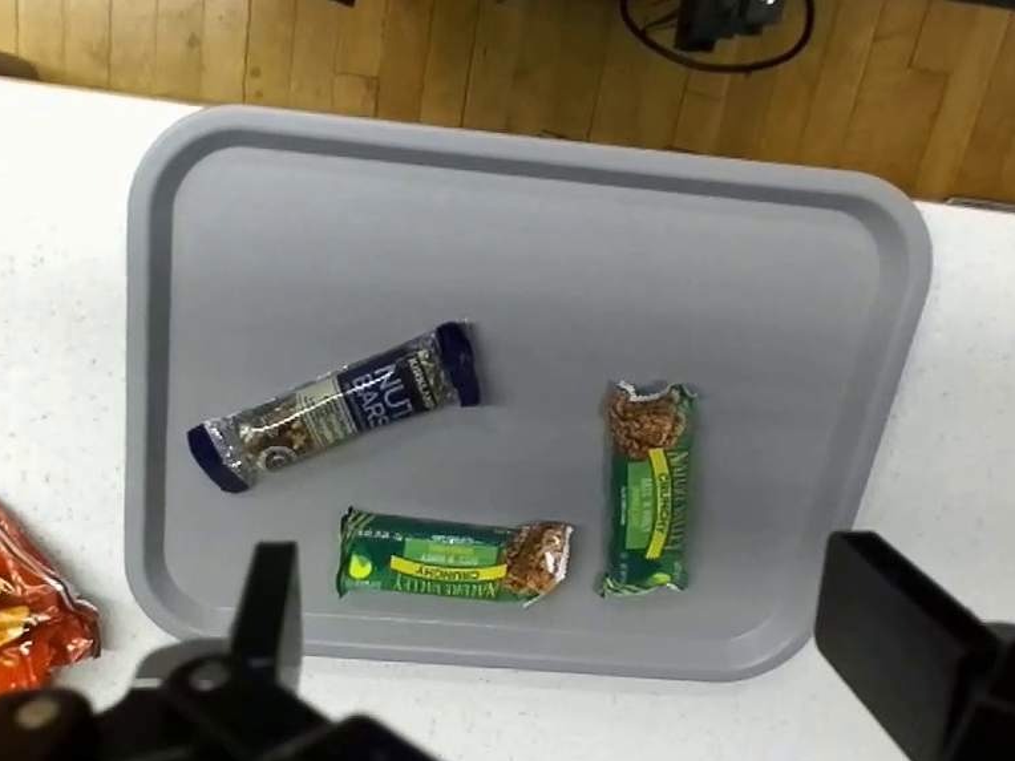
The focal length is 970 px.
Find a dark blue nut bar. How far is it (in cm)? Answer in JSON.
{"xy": [343, 404], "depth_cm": 51.6}
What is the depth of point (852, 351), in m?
0.537
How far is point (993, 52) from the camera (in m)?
1.313
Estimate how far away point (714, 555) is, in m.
0.581
